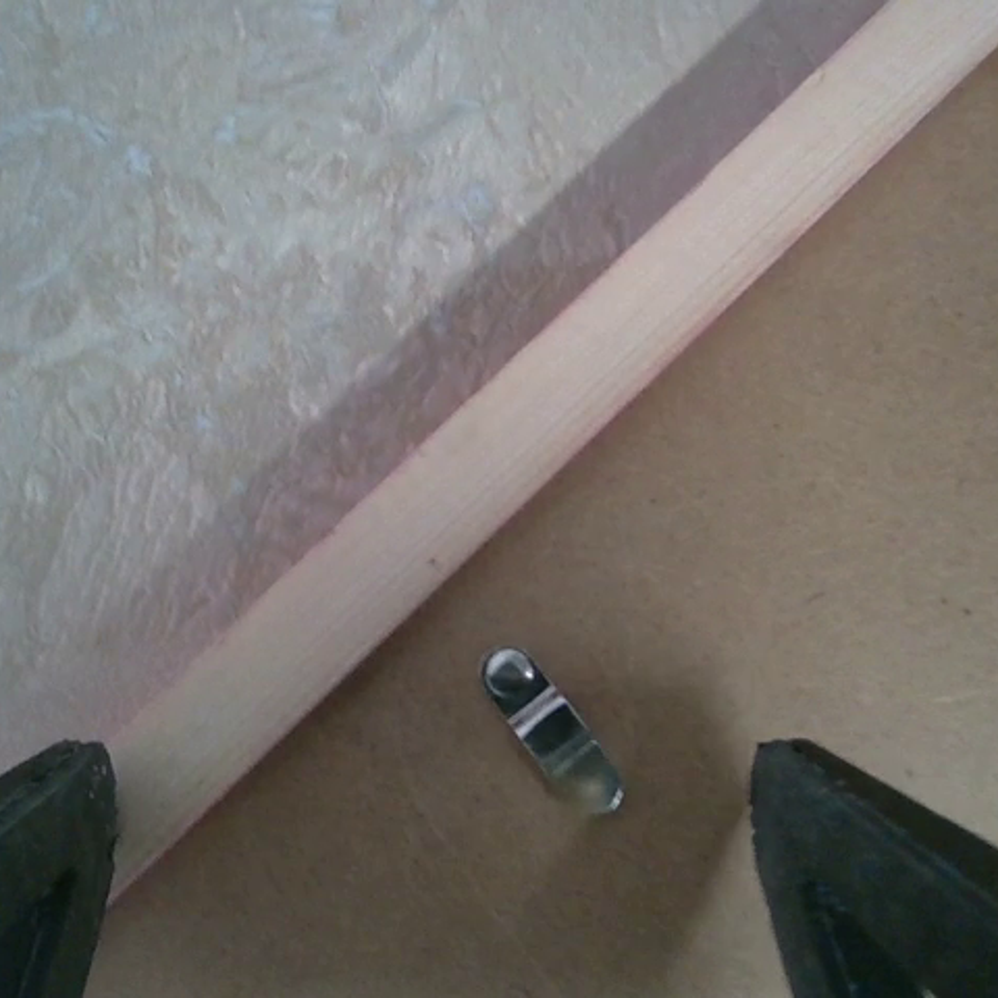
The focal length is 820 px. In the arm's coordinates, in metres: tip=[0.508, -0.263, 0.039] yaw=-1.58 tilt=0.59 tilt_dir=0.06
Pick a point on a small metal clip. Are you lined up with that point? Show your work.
Small metal clip: at (539, 716)
Spot straight below the gripper: (438, 764)
Gap right in the image: about 0.014 m
Gap up in the image: about 0.007 m
Image right, in the arm's axes = (cos(yaw), sin(yaw)) = (cos(-1.58), sin(-1.58)) = (-0.009, -1.000)
Image up, in the arm's axes = (-sin(yaw), cos(yaw)) = (1.000, -0.009)
Move = gap right * image right + gap up * image up = 0.014 * (-0.009, -1.000) + 0.007 * (1.000, -0.009) = (0.007, -0.014) m
New position = tip + move = (0.508, -0.263) + (0.007, -0.014) = (0.515, -0.277) m
Distance to move = sqrt(0.007^2 + (-0.014)^2) = 0.016 m
Lined up (within 0.02 m)? 0.016 < 0.02, so yes
